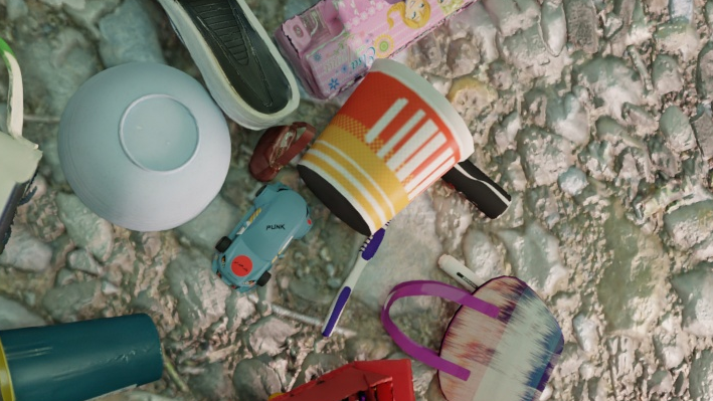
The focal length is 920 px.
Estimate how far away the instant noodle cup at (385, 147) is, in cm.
84.4
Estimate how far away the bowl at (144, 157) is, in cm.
78.4
